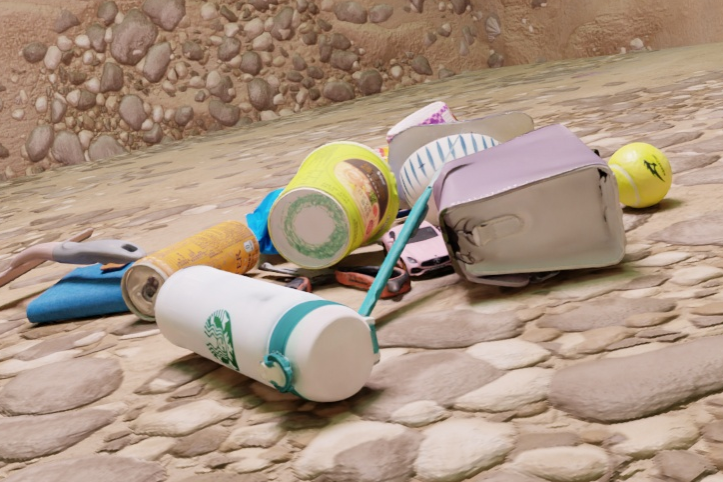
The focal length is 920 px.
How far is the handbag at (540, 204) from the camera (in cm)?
79.9
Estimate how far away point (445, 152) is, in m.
0.914
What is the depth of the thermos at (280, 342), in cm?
63.2
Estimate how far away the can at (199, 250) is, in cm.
88.3
